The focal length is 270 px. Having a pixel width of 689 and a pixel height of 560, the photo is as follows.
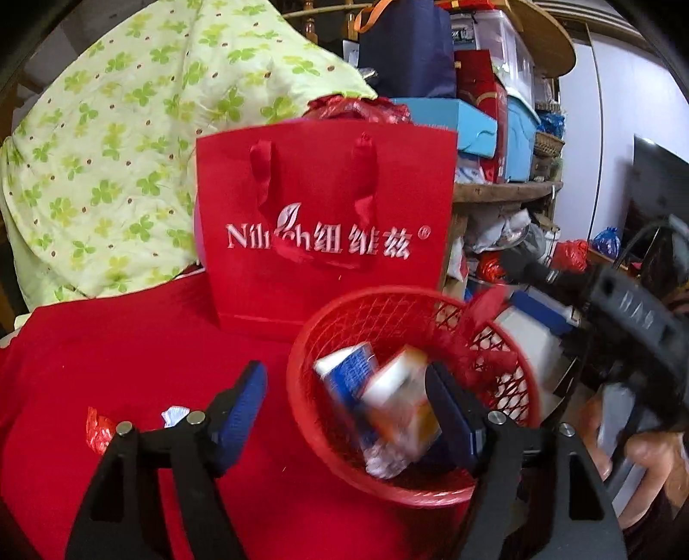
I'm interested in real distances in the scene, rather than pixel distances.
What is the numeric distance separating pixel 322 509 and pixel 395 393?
16.3 cm

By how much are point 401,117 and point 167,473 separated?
654 mm

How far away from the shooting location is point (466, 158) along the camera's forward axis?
21.45 inches

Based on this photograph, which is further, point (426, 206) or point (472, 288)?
point (472, 288)

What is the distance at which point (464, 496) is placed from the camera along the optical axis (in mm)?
124

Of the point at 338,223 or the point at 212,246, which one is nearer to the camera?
the point at 338,223

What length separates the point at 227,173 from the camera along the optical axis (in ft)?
0.995

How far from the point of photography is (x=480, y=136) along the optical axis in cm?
47.8

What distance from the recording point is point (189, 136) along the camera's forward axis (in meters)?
0.582

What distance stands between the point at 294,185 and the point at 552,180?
1.779 m

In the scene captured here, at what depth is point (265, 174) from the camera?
28.6 centimetres

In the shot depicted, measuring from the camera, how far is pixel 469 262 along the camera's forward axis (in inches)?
44.65

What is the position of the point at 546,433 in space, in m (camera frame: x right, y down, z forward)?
(0.071, 0.048, 0.062)

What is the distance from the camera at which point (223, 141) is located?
0.281m

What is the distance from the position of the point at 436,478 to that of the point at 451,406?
0.208 meters

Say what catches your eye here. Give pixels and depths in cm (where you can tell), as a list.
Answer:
- small white wrapper (172, 416): 26.7 cm
- crumpled red wrapper (97, 431)
- red cloth (129, 345): 40.1 cm
- red paper bag (327, 224): 32.5 cm
- red mesh basket (327, 328)

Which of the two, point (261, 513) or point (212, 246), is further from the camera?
point (212, 246)

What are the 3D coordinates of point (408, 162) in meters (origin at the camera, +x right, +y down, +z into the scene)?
(0.075, -0.153, 0.270)
